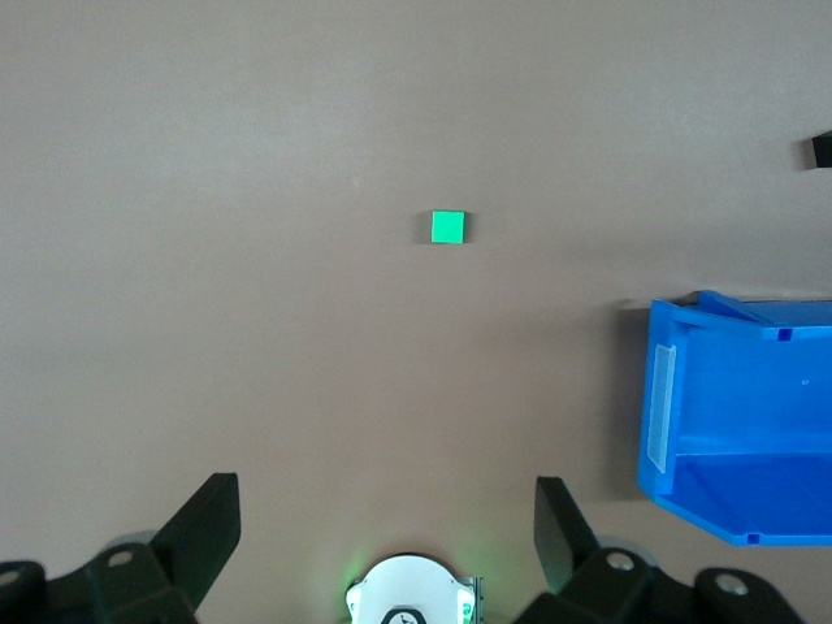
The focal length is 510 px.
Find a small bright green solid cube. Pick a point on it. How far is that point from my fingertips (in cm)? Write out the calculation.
Where the fingertips would meet: pixel (387, 508), depth ~ 16.4 cm
Small bright green solid cube: pixel (449, 221), depth ~ 56.9 cm
Forward = object depth - fingertip depth = 56.9 - 16.4 = 40.5 cm
Right of the fingertips ~ 4.4 cm
Down from the fingertips ~ -17.0 cm
Total distance = sqrt(forward**2 + right**2 + down**2) = sqrt(40.5**2 + 4.4**2 + (-17.0)**2) = 44.1 cm
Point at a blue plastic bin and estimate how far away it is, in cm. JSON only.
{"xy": [735, 458], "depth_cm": 65.2}
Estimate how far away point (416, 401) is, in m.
0.664
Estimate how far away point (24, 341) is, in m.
0.675
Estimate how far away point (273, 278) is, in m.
0.632
